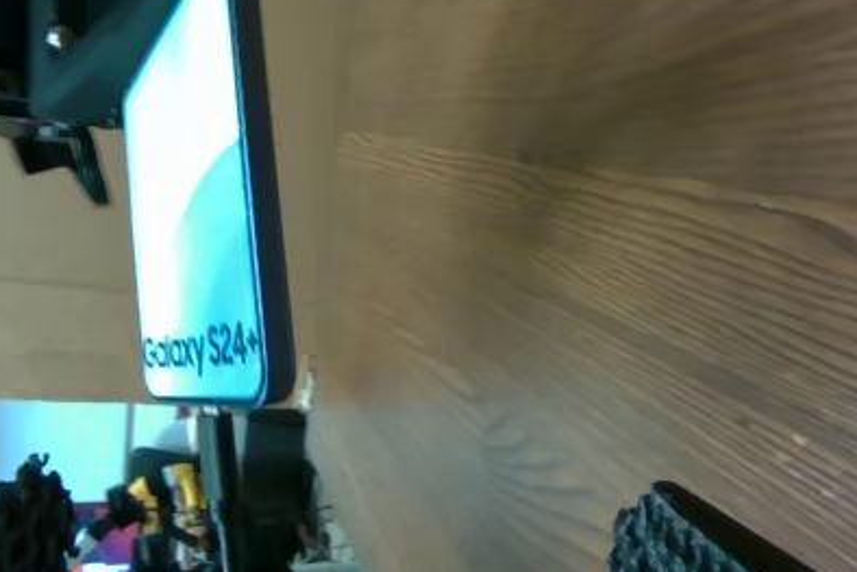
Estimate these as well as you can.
Tell me how much farther the gripper must advance to line up with the phone seen at <201, 146>. Round it. Approximately 9 centimetres.
The phone seen at <201, 146>, left of the hand or right of it? It's left for the phone seen at <201, 146>.
Per the end effector's camera, does it need to go up or down to point at the phone seen at <201, 146>? Nudge it up.
